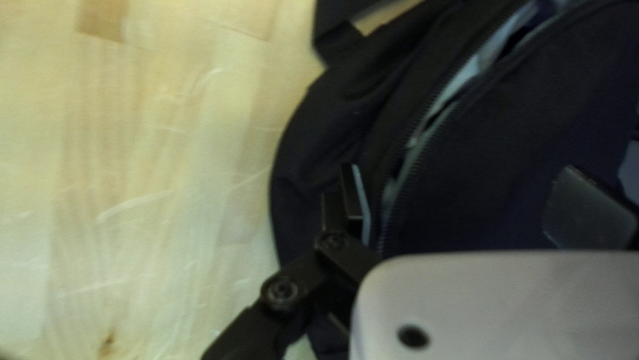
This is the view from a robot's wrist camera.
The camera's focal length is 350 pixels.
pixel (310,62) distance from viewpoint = 8.0 in
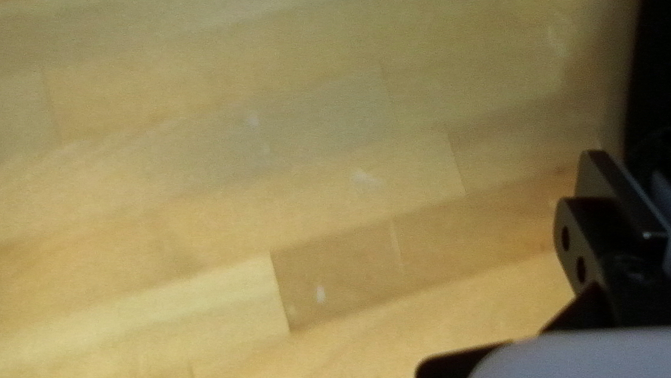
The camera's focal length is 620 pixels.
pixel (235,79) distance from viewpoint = 9.0 in
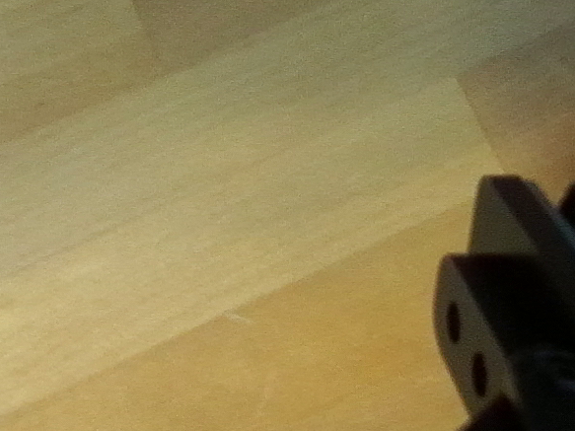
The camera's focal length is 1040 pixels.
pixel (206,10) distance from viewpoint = 9.6 in
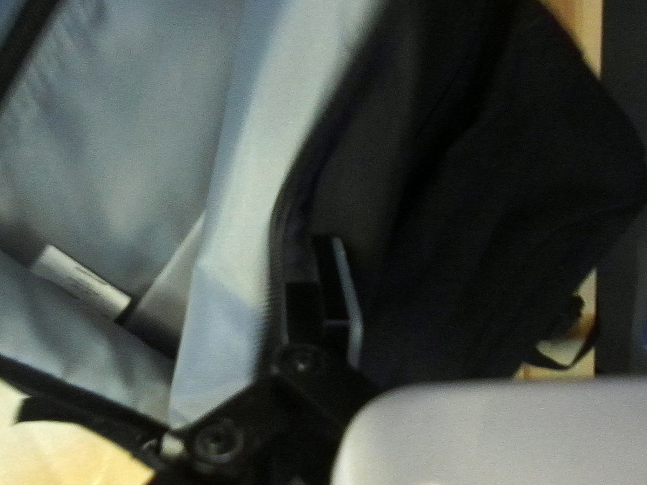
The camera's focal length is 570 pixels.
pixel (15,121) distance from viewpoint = 9.7 in
